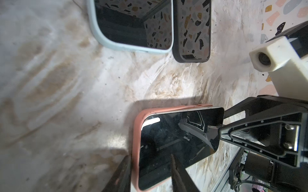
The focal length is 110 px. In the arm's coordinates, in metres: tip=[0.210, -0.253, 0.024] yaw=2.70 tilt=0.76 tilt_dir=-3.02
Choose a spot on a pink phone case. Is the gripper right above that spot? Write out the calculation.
Pink phone case: pixel (135, 141)
Where the gripper would land: (146, 159)
Gap right in the picture ~ -0.009 m
Gap up in the picture ~ 0.018 m
Picture right, in the arm's axes = (cos(yaw), sin(yaw)) = (cos(2.70), sin(2.70)) = (-0.904, 0.427)
Picture up, in the arm's axes = (-sin(yaw), cos(yaw)) = (-0.427, -0.904)
Move = gap right * picture right + gap up * picture up = -0.009 * (-0.904, 0.427) + 0.018 * (-0.427, -0.904) = (0.000, -0.020) m
Goal = tip + move = (0.210, -0.253) + (0.000, -0.020) = (0.210, -0.273) m
Distance to move = sqrt(0.000**2 + (-0.020)**2) = 0.02000 m
Lined up (within 0.02 m)? 0.02000 >= 0.02, so no
